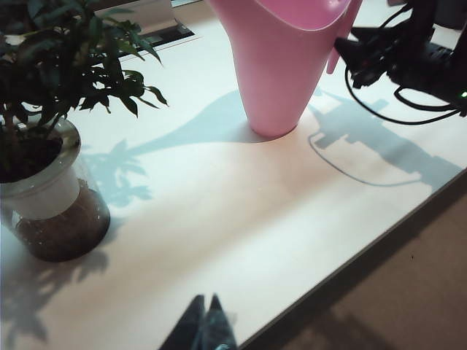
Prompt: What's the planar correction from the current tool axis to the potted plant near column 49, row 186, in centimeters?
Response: left 16.9 centimeters / down 7.9 centimeters

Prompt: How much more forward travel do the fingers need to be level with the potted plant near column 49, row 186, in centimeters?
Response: 19.9 centimeters

